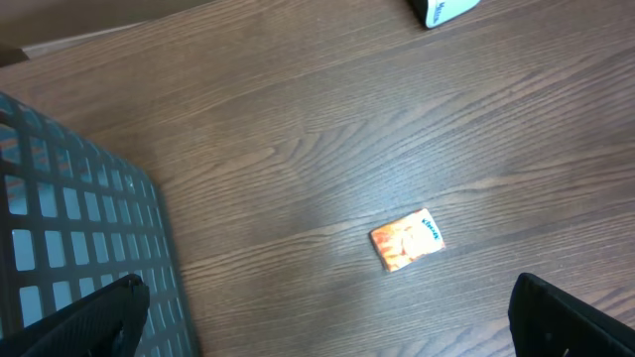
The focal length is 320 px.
(1) Checking: how far is the surface at (552,116) from my camera right now? In centimetres, please.
Solution: 41.2 cm
(2) Checking: how far is the surface at (532,57) from my camera right now? In centimetres, please.
Solution: 42.8 cm
(3) Checking: how far is the surface at (61,113) from my camera right now? In centimetres, please.
Solution: 48.2 cm
(4) Checking: how far is the surface at (274,260) from my camera right now? In centimetres, please.
Solution: 41.5 cm
(5) Checking: how far is the surface at (130,339) from my camera right now? In centimetres, please.
Solution: 8.8 cm
(6) Checking: how far is the surface at (539,214) from my camera right now? In centimetres, please.
Solution: 39.4 cm
